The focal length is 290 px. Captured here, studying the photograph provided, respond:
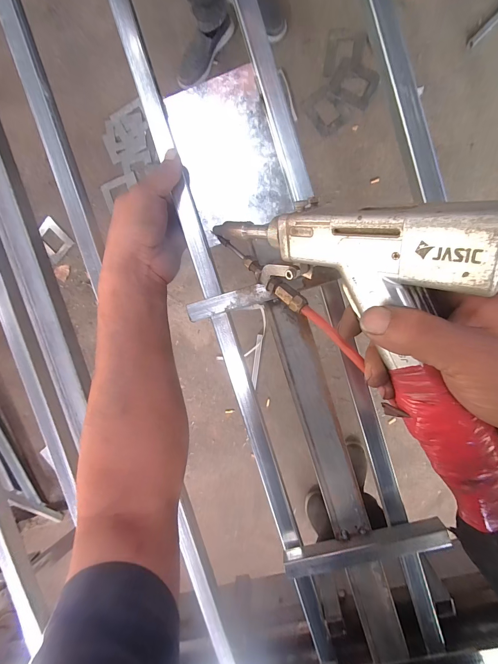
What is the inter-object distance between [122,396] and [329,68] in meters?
1.353

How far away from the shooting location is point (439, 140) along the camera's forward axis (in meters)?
1.063

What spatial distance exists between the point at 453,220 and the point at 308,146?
114.9cm

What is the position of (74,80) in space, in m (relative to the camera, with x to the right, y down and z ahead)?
(-0.778, -1.123, 1.279)

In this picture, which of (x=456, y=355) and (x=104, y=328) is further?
(x=104, y=328)

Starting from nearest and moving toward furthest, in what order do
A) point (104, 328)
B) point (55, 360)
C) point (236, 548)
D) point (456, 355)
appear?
1. point (456, 355)
2. point (104, 328)
3. point (55, 360)
4. point (236, 548)

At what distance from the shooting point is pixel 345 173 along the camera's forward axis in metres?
1.043

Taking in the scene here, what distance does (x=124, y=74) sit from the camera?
1366 mm

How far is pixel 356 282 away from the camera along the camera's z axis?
18.0cm

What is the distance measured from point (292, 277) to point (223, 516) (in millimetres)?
1352

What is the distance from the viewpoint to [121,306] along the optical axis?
267mm

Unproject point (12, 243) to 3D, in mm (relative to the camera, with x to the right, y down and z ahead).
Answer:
(-374, -140, 453)

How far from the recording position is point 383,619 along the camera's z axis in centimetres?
31.7

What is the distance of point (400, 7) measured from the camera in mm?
983

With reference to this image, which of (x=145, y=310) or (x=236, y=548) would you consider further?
(x=236, y=548)

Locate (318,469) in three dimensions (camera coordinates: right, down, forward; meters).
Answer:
(0.075, 0.149, 0.311)

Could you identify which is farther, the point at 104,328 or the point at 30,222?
the point at 30,222

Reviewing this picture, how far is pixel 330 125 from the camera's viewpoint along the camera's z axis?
1.051 metres

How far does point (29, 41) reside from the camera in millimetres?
315

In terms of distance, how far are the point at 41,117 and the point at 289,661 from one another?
69.5 centimetres

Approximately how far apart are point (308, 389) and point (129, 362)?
181mm

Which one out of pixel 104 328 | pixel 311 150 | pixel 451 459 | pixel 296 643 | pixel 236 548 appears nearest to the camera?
pixel 451 459

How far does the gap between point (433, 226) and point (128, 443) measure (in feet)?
0.912
